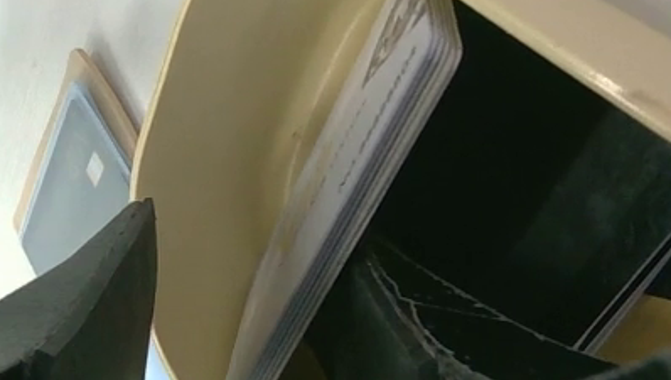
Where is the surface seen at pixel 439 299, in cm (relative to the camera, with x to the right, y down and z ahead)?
(1.3, 1.4, 9.7)

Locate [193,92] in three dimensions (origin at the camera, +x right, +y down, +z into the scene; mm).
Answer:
(-30, -20, 148)

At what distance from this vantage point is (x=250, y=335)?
14.4cm

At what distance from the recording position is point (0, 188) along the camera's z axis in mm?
341

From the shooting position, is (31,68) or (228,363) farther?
(31,68)

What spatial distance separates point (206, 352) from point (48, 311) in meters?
0.072

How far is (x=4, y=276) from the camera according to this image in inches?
13.63

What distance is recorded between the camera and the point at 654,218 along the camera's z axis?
107 millimetres

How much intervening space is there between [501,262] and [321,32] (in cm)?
6.1

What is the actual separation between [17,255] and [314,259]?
258mm

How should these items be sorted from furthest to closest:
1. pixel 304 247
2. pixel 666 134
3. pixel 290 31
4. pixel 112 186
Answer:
1. pixel 112 186
2. pixel 290 31
3. pixel 304 247
4. pixel 666 134

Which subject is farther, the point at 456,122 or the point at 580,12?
the point at 456,122

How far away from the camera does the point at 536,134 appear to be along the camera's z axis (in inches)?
4.73

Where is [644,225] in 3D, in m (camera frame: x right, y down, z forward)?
(0.043, 0.005, 0.108)

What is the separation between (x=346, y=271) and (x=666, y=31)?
0.062m

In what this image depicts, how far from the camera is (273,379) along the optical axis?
0.128 m

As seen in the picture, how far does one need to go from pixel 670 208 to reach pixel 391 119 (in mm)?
39

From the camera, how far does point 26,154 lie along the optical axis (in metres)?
0.314

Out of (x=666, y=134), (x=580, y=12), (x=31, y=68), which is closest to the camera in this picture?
(x=666, y=134)

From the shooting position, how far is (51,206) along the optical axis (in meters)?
0.274

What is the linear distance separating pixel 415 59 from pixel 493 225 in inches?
1.55

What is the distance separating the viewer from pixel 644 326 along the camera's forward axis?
4.33 inches

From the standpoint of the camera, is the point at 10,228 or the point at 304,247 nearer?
the point at 304,247
